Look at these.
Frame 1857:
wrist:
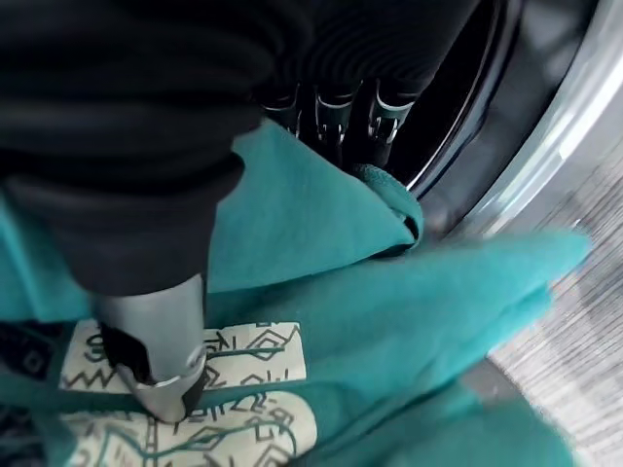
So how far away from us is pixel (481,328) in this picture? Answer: about 13.3 centimeters
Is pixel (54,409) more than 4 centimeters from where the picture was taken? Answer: yep
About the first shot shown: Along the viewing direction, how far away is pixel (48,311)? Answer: about 7.5 centimeters
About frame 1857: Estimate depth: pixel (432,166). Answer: about 30.9 centimeters
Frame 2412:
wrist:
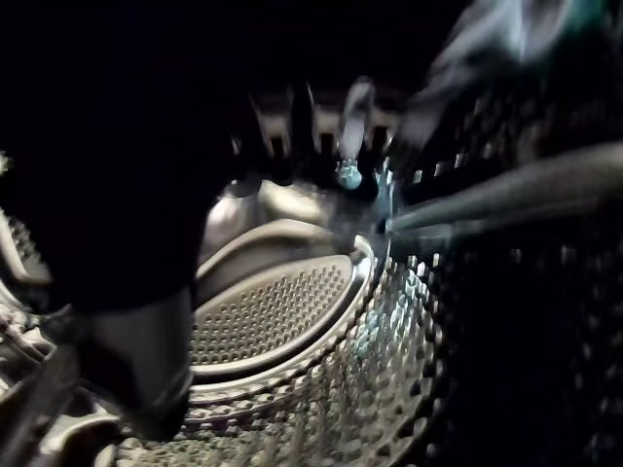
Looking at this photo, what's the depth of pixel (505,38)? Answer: about 6.7 centimeters
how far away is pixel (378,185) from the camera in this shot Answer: about 9.9 centimeters
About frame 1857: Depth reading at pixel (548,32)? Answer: about 21.1 centimeters
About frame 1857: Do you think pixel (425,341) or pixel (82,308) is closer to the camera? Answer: pixel (82,308)
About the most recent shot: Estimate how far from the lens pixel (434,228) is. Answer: about 9.8 centimeters
